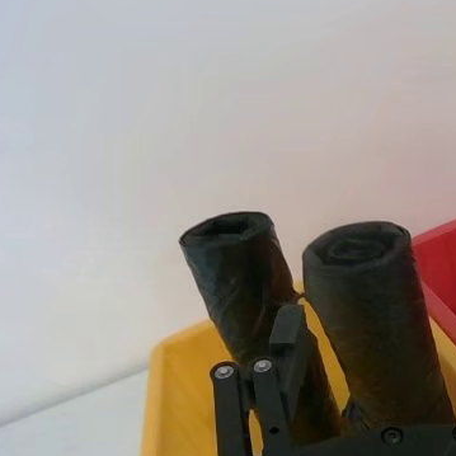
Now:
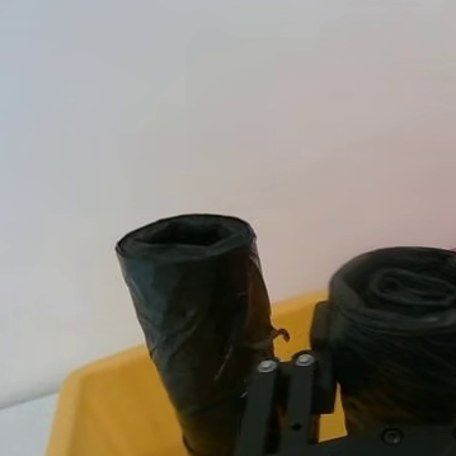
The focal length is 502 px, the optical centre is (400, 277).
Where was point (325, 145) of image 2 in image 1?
[334, 147]
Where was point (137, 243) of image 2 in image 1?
[193, 236]
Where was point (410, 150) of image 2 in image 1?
[408, 142]
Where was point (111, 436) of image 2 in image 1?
[189, 390]
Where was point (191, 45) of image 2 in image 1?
[217, 82]
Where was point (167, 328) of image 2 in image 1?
[218, 293]
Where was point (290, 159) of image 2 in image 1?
[306, 162]
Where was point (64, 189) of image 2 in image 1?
[135, 207]
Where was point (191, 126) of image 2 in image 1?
[224, 146]
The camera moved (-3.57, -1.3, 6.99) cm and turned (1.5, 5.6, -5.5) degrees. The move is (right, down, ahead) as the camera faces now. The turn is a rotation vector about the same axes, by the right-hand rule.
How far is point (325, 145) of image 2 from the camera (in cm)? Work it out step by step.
Same point in image 1: (334, 147)
Lens distortion: small
Without the rotation = (334, 147) rotated by (-1.5, -5.6, 5.5) degrees = (296, 151)
Shift in x = 296 − 325 = -29 px
Pixels from centre = 296 − 400 = -104 px
Depth = (focal length × move right − pixels from centre × move ahead) / shift = (502 × (-3.57) − (-104) × 6.99) / (-29) = (-1792.14 − (-726.96)) / (-29) = -1065.18 / (-29) = 36.7 cm
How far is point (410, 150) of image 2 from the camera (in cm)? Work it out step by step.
Same point in image 1: (408, 142)
Lens distortion: small
Without the rotation = (408, 142) rotated by (-1.5, -5.6, 5.5) degrees = (371, 155)
Shift in x = 371 − 410 = -39 px
Pixels from centre = 371 − 400 = -29 px
Depth = (focal length × move right − pixels from centre × move ahead) / shift = (502 × (-3.57) − (-29) × 6.99) / (-39) = (-1792.14 − (-202.71)) / (-39) = -1589.43 / (-39) = 40.8 cm
